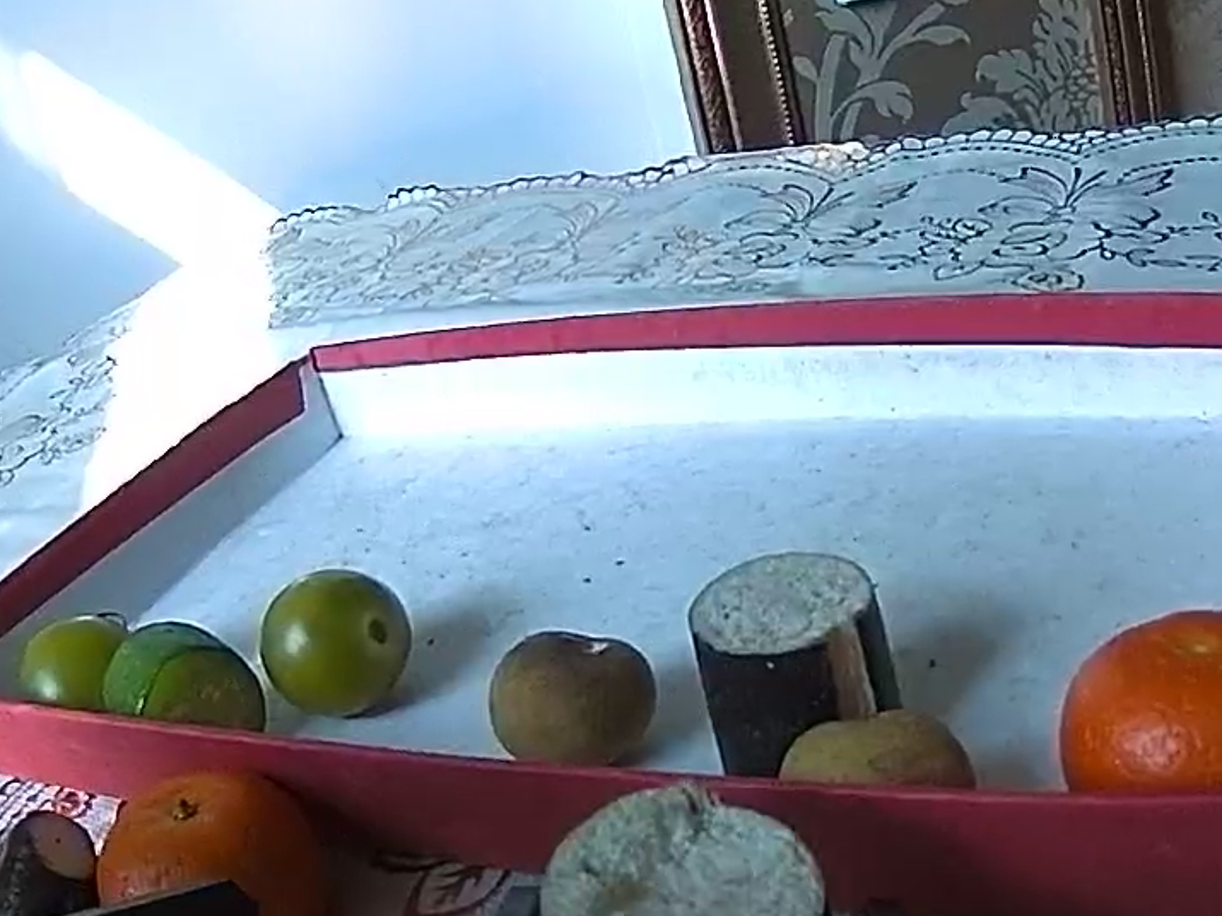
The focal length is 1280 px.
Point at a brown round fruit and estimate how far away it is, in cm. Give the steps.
Location: (573, 698)
Edges: (489, 689), (654, 708)
Size in pixels = sqrt((654 - 489)^2 + (708 - 689)^2) = 166 px
Real size ≈ 3.1 cm
Distance = focal length * real size / size in pixels = 1280 * 3.1 / 166 = 23.9 cm
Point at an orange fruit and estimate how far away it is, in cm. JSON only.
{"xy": [1190, 698], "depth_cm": 18.3}
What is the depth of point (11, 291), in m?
0.868
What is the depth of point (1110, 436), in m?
0.314
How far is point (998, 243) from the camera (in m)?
0.469
